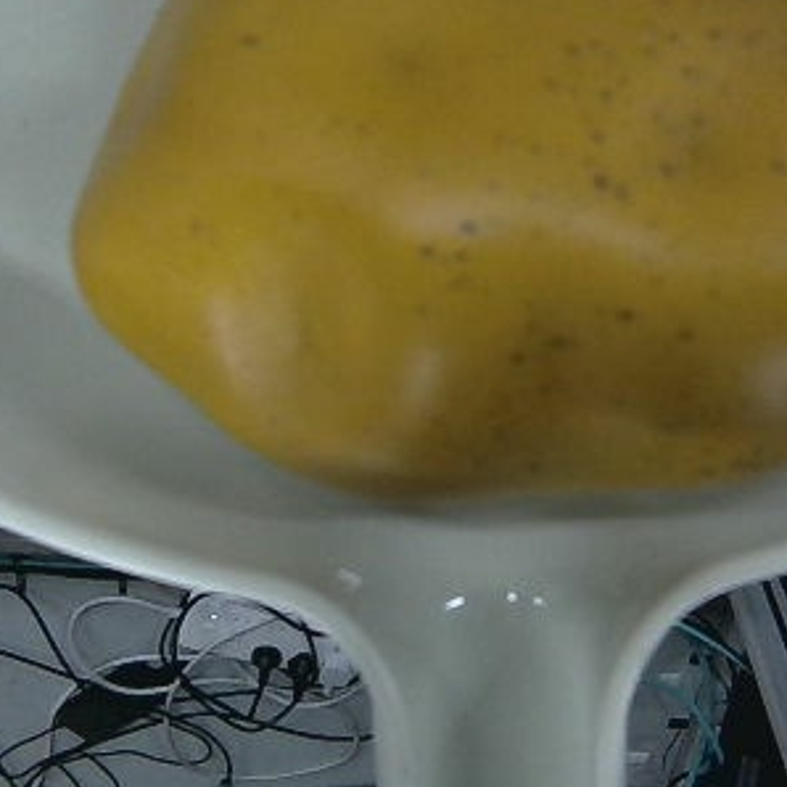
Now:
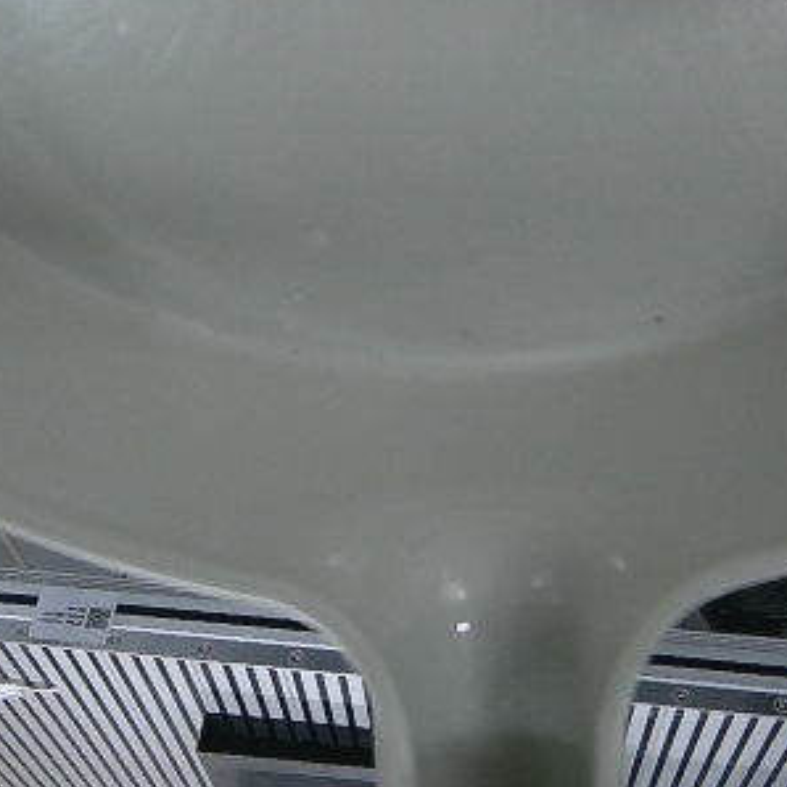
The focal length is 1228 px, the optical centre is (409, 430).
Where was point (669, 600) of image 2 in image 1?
moved
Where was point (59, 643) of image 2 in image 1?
out of view
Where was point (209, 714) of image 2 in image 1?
out of view
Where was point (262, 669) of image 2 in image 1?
out of view
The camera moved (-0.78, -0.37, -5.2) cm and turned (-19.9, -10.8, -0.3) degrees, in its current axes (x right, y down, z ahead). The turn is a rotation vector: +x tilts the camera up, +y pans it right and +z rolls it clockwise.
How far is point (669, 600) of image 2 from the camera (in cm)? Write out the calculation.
Match in image 1: it moved, so can't triangulate
Estimated depth ≈ 14.3 cm
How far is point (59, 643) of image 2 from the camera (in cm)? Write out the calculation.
Match in image 1: out of view, so can't triangulate
Estimated depth ≈ 103.5 cm
